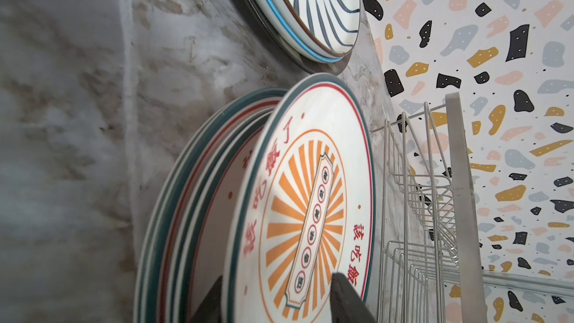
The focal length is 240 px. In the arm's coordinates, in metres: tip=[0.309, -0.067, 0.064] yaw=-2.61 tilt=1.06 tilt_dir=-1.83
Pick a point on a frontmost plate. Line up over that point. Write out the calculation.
Frontmost plate: pixel (303, 220)
Spot straight below the gripper: (250, 285)
Error right in the picture ≈ 0.046 m
Error up in the picture ≈ 0.023 m
Picture right, in the arm's axes = (cos(yaw), sin(yaw)) = (cos(-2.61), sin(-2.61)) = (-0.862, -0.507)
Picture up, in the arm's axes = (-sin(yaw), cos(yaw)) = (0.507, -0.862)
Move = error right × picture right + error up × picture up = 0.046 × (-0.862, -0.507) + 0.023 × (0.507, -0.862) = (-0.028, -0.043) m
New position = tip + move = (0.309, -0.067) + (-0.028, -0.043) = (0.281, -0.110) m
Length of the move = √((-0.028)² + (-0.043)²) = 0.051 m
Lined up before the move (within 0.02 m)? 0.051 ≥ 0.02, so no
